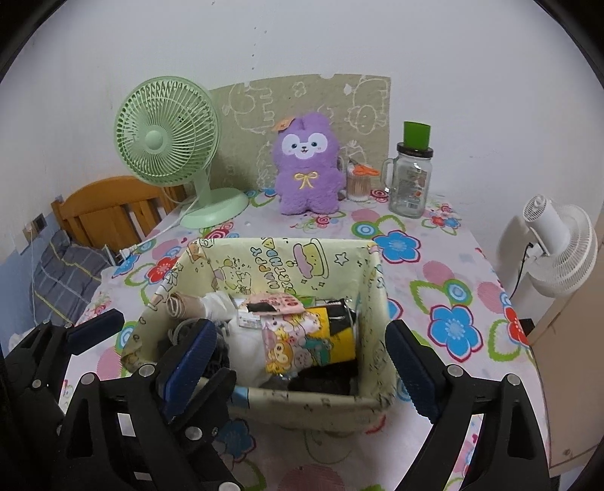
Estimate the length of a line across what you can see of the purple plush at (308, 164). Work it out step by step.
True size: about 12.3 cm
Edges: (276, 167), (338, 162)
Size in pixels = sqrt((338 - 276)^2 + (167 - 162)^2) = 62 px
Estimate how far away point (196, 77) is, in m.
0.393
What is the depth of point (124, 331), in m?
0.256
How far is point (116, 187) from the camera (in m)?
0.575
